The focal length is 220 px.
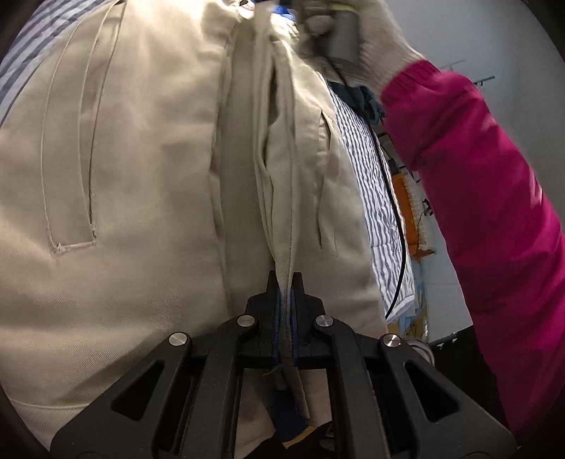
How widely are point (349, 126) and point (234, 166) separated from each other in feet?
1.137

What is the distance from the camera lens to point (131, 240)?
2.90 inches

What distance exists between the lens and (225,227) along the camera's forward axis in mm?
118

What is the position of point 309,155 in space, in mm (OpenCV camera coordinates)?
(22, -54, 168)

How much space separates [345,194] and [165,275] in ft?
0.548

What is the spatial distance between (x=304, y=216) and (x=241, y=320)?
0.292 ft

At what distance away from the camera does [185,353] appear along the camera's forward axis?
6.1 centimetres

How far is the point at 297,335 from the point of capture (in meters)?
0.078

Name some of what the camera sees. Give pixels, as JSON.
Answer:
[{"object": "bright pink sleeve", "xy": [487, 219]}]

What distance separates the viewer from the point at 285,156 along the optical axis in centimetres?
14.5

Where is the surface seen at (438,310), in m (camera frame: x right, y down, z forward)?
(2.305, 1.290, 2.409)

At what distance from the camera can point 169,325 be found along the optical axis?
7.7 cm

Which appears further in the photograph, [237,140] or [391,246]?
[391,246]

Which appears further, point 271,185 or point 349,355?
point 271,185

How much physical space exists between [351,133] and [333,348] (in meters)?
0.407

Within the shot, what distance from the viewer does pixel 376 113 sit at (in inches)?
20.54

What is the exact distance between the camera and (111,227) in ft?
0.219

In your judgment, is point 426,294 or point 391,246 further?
point 426,294
